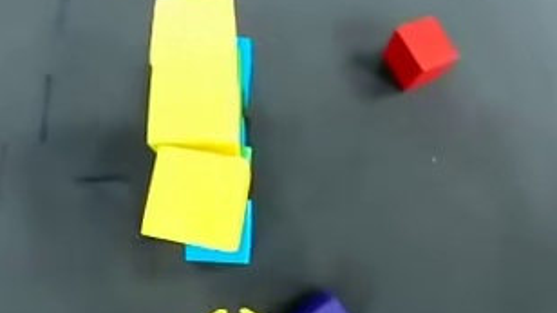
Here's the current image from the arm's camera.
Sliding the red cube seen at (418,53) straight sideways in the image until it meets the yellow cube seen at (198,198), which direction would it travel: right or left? left
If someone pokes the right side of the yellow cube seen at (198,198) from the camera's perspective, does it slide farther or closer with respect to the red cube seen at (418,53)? farther
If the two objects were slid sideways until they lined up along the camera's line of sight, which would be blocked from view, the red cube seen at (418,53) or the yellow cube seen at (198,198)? the red cube
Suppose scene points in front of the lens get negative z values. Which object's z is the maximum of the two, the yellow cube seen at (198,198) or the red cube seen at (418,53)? the yellow cube
